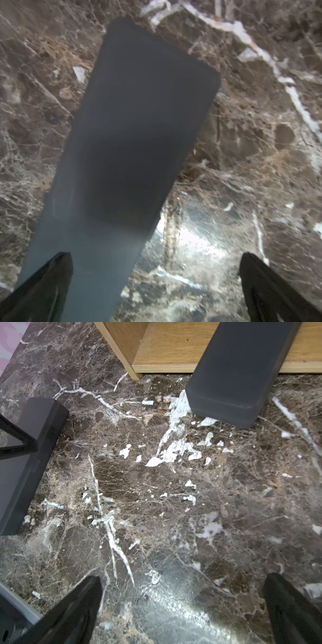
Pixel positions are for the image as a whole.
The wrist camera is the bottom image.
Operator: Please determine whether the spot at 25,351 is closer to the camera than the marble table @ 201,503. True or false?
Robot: false
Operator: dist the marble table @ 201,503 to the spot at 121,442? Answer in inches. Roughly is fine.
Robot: About 5 in apart.
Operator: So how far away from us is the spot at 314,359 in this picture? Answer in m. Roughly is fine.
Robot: Close to 0.15 m.
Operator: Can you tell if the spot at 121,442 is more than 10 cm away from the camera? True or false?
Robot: true
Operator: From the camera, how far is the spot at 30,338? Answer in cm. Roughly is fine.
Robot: It's roughly 45 cm from the lens.
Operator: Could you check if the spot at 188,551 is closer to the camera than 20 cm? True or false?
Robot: true
